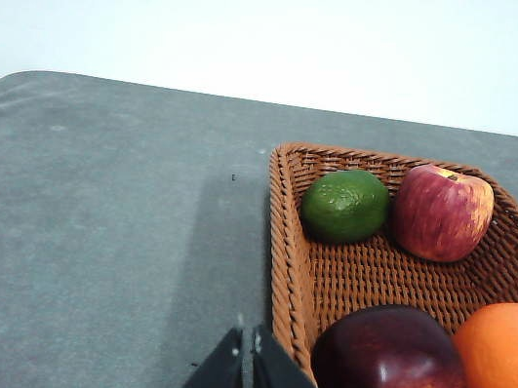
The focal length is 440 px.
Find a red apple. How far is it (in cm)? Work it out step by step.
Position in the image: (442, 209)
Endpoints: (429, 258), (452, 172)
Apparent size = √((452 − 429)² + (258 − 172)²) = 89 px
Real size ≈ 6.8 cm
Depth = focal length × real size ÷ apparent size = 440 × 6.8 ÷ 89 = 33.6 cm
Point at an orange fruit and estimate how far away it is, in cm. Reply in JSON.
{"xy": [503, 343], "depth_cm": 21.3}
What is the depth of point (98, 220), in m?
0.37
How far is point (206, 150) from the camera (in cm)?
52.6
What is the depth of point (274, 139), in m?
0.59
